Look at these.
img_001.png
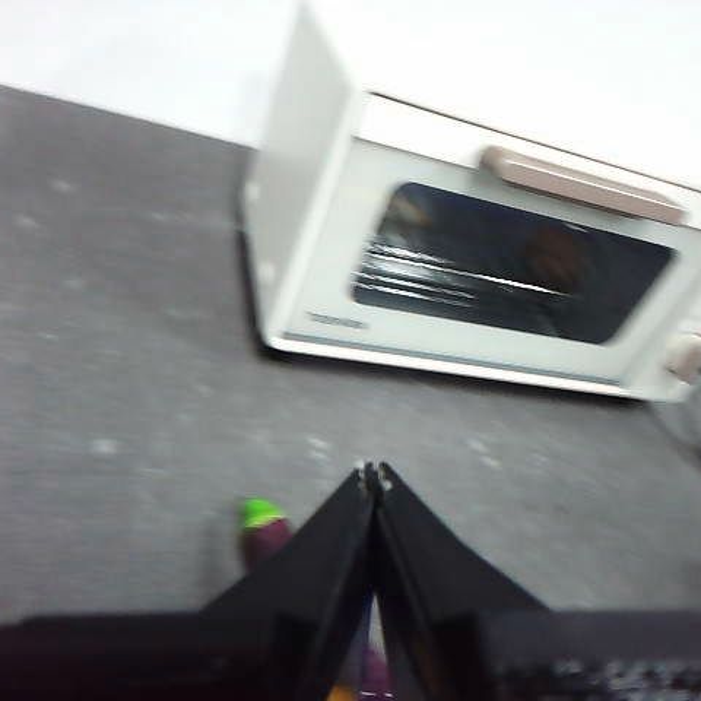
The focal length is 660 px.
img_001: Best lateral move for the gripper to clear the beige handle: left.
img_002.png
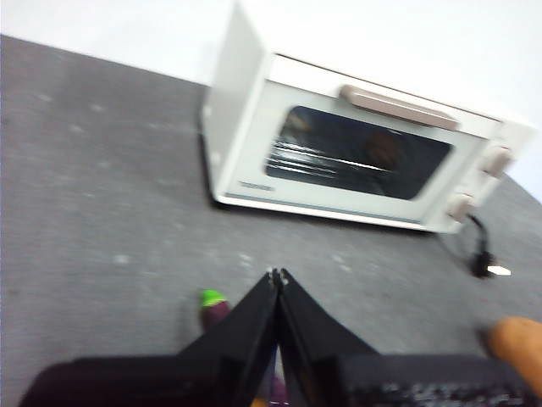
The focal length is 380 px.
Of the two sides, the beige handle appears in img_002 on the right.
